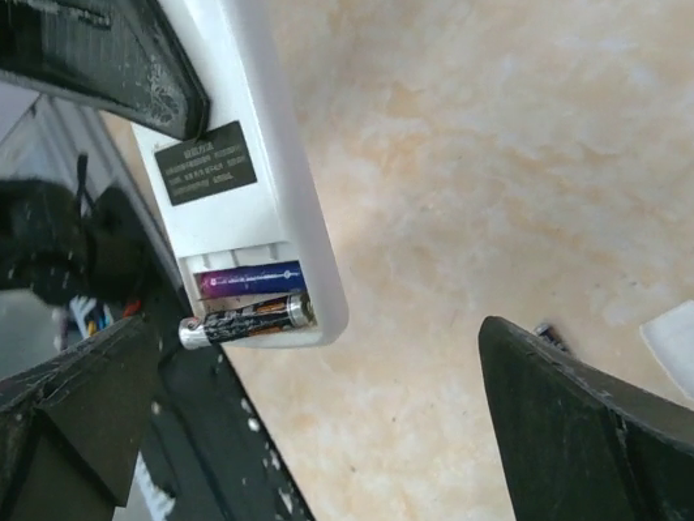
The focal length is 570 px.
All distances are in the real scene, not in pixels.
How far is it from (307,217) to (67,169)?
1.836ft

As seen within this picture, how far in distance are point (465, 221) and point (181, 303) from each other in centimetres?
25.7

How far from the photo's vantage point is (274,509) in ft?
1.362

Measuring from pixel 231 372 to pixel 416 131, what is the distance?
24.3 cm

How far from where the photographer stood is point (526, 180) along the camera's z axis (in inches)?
15.07

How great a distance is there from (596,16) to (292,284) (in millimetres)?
337

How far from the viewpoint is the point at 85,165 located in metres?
0.590

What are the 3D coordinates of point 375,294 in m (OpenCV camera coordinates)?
(0.020, 0.025, 0.417)

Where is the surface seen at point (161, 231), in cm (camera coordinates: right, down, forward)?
(-17.8, -2.7, 53.4)

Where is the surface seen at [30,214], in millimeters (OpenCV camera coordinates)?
(-234, -34, 407)

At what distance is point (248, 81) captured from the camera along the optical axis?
0.467 feet

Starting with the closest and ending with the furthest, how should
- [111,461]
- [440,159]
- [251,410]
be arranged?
1. [111,461]
2. [440,159]
3. [251,410]

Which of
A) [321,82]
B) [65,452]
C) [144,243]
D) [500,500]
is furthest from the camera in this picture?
[144,243]

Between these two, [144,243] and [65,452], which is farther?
[144,243]

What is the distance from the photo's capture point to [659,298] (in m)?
0.332

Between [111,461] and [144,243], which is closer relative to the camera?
[111,461]

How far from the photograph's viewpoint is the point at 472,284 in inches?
15.17

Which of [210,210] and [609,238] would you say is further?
[609,238]

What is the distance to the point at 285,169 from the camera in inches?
5.85

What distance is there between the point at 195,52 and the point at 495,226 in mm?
279

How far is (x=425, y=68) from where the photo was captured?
436mm

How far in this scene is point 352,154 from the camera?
0.451 meters

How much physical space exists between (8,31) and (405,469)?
33.2 centimetres
